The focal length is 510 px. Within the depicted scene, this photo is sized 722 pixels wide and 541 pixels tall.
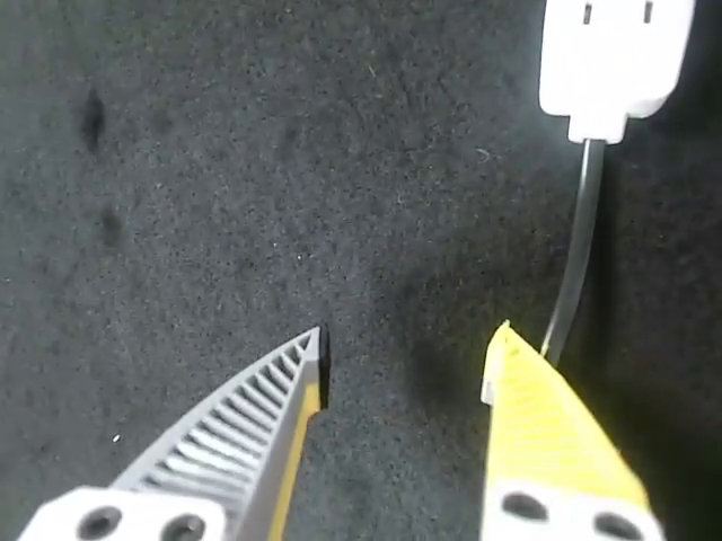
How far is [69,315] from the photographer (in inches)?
7.39

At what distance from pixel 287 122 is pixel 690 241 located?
115 millimetres

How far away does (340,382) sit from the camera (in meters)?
0.15

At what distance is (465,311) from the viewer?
5.45 inches

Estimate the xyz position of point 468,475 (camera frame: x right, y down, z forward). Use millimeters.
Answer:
(31, 55, 135)

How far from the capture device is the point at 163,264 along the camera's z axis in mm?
175

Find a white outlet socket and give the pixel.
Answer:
(615, 51)

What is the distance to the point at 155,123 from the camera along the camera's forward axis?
18.1cm

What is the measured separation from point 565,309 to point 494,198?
0.111 ft

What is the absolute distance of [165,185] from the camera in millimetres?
177

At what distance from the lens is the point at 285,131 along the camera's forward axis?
6.38 inches

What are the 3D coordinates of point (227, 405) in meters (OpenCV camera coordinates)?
(-0.023, 0.027, 0.099)

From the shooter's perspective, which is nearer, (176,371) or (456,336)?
(456,336)

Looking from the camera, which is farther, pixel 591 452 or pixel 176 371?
pixel 176 371

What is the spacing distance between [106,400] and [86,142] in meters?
0.09

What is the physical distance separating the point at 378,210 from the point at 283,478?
0.08 m

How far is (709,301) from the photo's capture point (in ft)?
0.39

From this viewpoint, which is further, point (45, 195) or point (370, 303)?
point (45, 195)
